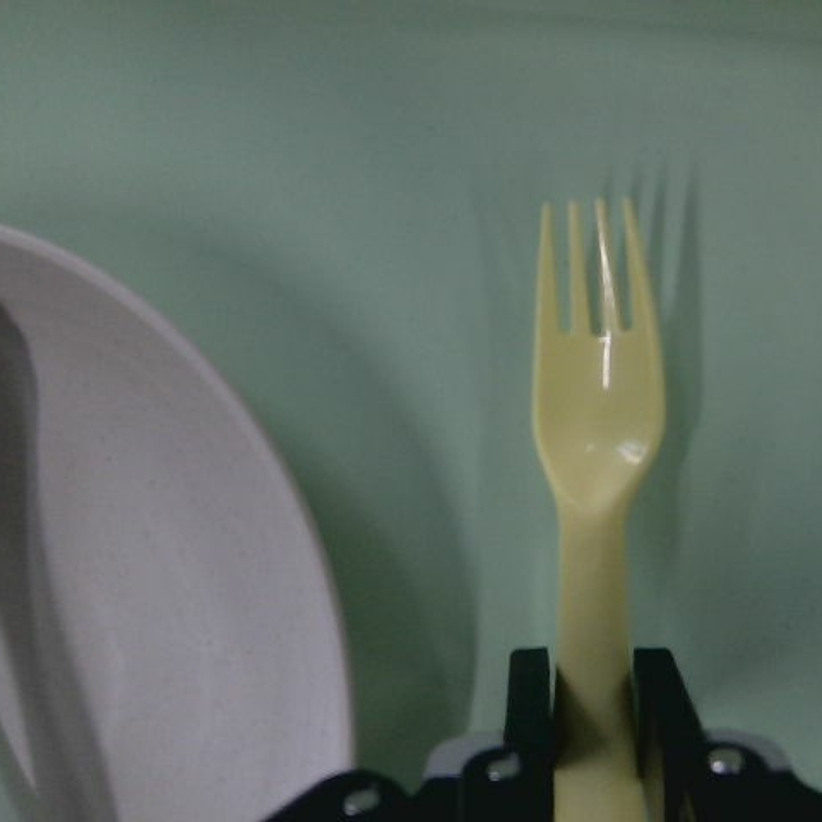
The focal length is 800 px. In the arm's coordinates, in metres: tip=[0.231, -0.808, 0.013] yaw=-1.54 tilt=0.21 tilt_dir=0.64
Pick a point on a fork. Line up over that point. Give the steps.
Fork: pixel (600, 394)
Where the gripper would land: (592, 700)
Error right in the image ~ 0.004 m
Error up in the image ~ 0.062 m
Image right, in the arm's axes = (cos(yaw), sin(yaw)) = (cos(-1.54), sin(-1.54)) = (0.031, -1.000)
Image up, in the arm's axes = (-sin(yaw), cos(yaw)) = (1.000, 0.031)
Move = error right * image right + error up * image up = 0.004 * (0.031, -1.000) + 0.062 * (1.000, 0.031) = (0.062, -0.002) m
New position = tip + move = (0.231, -0.808) + (0.062, -0.002) = (0.293, -0.810) m
Distance to move = sqrt(0.062**2 + (-0.002)**2) = 0.062 m
Lined up to begin with (within 0.02 m)? 0.062 >= 0.02, so no
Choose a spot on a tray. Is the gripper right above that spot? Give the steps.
Tray: pixel (317, 180)
Where the gripper would land: (592, 700)
Error right in the image ~ -0.058 m
Error up in the image ~ 0.111 m
Image right, in the arm's axes = (cos(yaw), sin(yaw)) = (cos(-1.54), sin(-1.54)) = (0.031, -1.000)
Image up, in the arm's axes = (-sin(yaw), cos(yaw)) = (1.000, 0.031)
Move = error right * image right + error up * image up = -0.058 * (0.031, -1.000) + 0.111 * (1.000, 0.031) = (0.109, 0.061) m
New position = tip + move = (0.231, -0.808) + (0.109, 0.061) = (0.340, -0.747) m
Distance to move = sqrt(0.109**2 + 0.061**2) = 0.125 m
Lined up (within 0.02 m)? 0.125 >= 0.02, so no
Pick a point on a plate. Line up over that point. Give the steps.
Plate: pixel (165, 655)
Where the gripper would land: (592, 700)
Error right in the image ~ -0.093 m
Error up in the image ~ 0.008 m
Image right, in the arm's axes = (cos(yaw), sin(yaw)) = (cos(-1.54), sin(-1.54)) = (0.031, -1.000)
Image up, in the arm's axes = (-sin(yaw), cos(yaw)) = (1.000, 0.031)
Move = error right * image right + error up * image up = -0.093 * (0.031, -1.000) + 0.008 * (1.000, 0.031) = (0.005, 0.093) m
New position = tip + move = (0.231, -0.808) + (0.005, 0.093) = (0.236, -0.715) m
Distance to move = sqrt(0.005**2 + 0.093**2) = 0.093 m
Lined up to begin with (within 0.02 m)? 0.093 >= 0.02, so no
